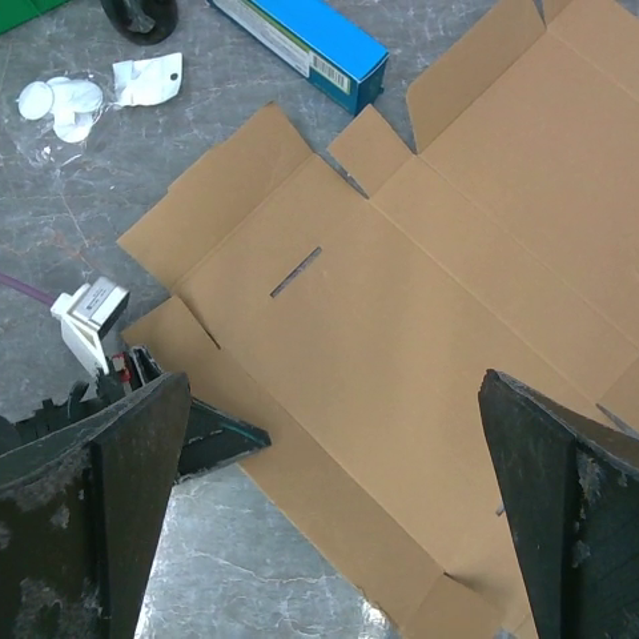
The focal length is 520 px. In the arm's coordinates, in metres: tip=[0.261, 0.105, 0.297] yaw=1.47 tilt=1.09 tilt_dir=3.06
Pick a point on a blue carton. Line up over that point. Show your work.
Blue carton: at (322, 45)
Where the gripper would land: (348, 412)
Offset right in the image ≈ -0.015 m
Offset up in the image ≈ 0.298 m
Image right, in the arm's axes = (cos(yaw), sin(yaw)) = (cos(1.47), sin(1.47)) = (0.101, 0.995)
Image up, in the arm's axes = (-sin(yaw), cos(yaw)) = (-0.995, 0.101)
Move = offset right * image right + offset up * image up = -0.015 * (0.101, 0.995) + 0.298 * (-0.995, 0.101) = (-0.298, 0.015) m
Target = tip + move = (0.261, 0.105) + (-0.298, 0.015) = (-0.037, 0.120) m
Distance to move = sqrt((-0.298)^2 + 0.015^2) = 0.298 m
Lined up before moving (within 0.02 m)? 0.298 >= 0.02, so no
